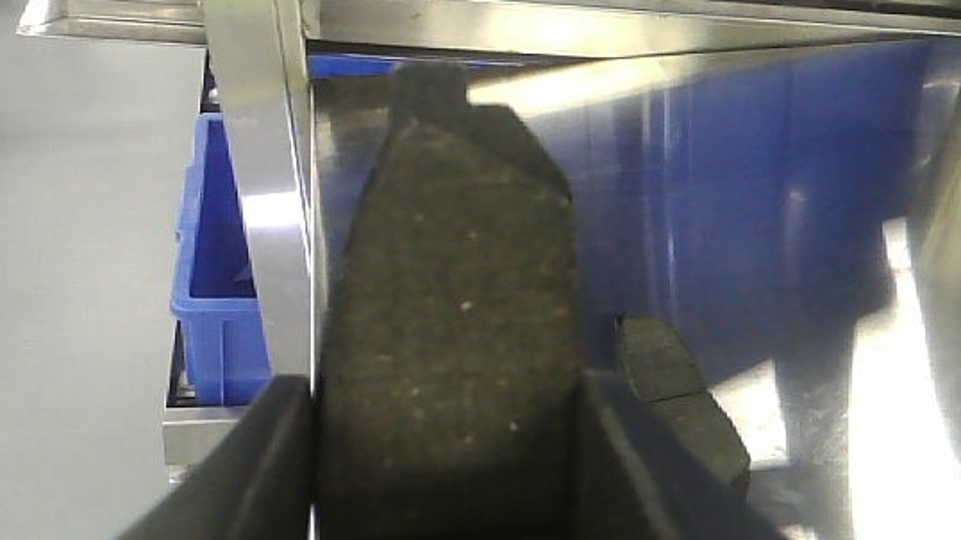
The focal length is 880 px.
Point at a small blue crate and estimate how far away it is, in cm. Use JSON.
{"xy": [225, 340], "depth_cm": 86.3}
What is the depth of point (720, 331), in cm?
44.2
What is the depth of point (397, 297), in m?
0.108
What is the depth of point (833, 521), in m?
0.360
